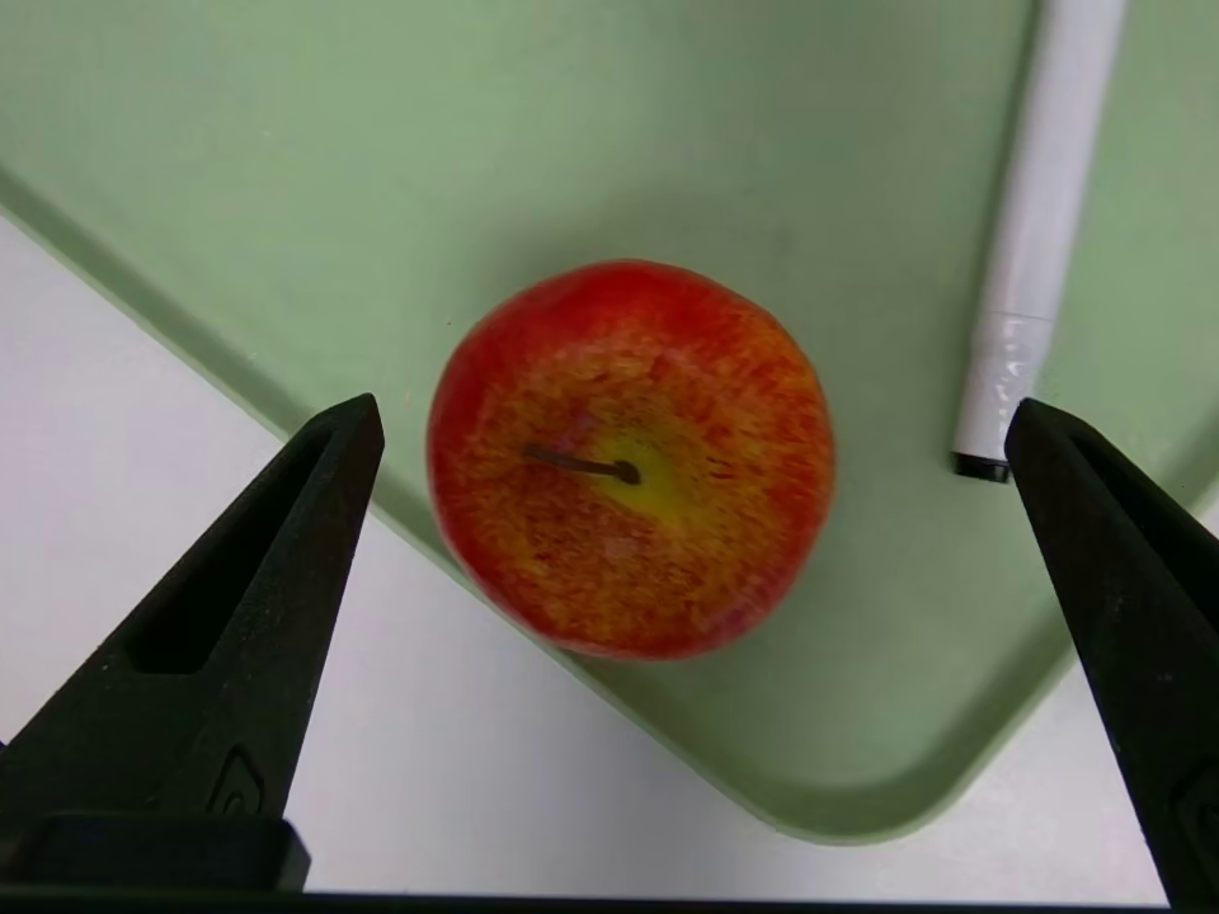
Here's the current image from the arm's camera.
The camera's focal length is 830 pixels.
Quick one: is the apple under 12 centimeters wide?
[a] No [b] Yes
b
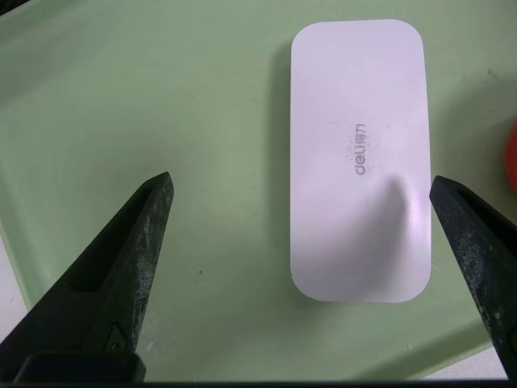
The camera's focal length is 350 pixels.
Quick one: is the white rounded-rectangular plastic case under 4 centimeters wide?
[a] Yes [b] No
b
